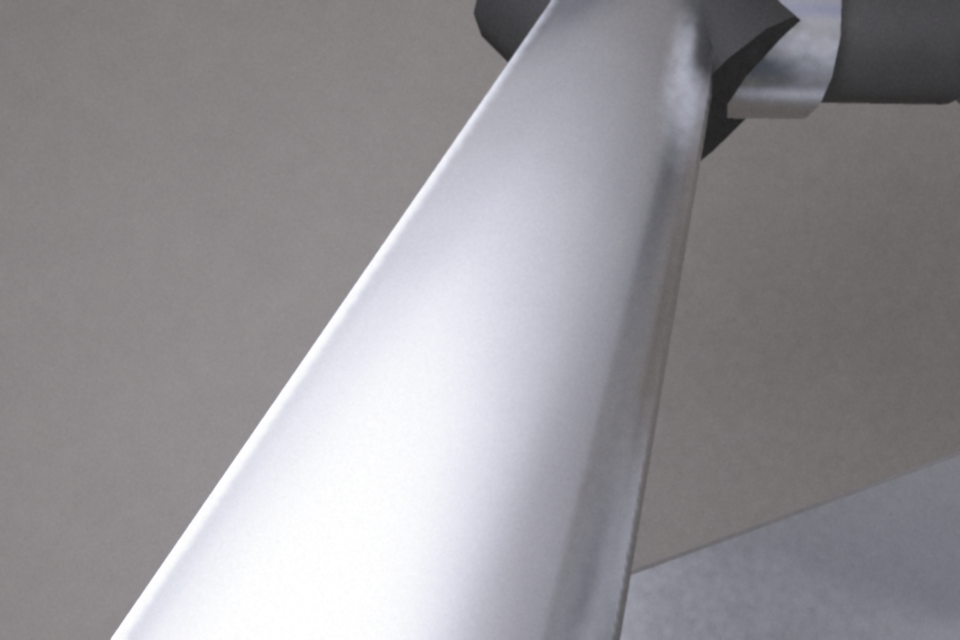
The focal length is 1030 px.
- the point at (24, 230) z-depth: 117.3 centimetres
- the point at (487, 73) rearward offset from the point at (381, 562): 113.0 centimetres
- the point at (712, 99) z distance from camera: 38.0 centimetres
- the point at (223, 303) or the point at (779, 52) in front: The point at (779, 52)
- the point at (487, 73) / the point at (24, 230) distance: 57.0 centimetres
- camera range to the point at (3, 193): 119.0 centimetres
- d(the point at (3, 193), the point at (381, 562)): 120.7 centimetres
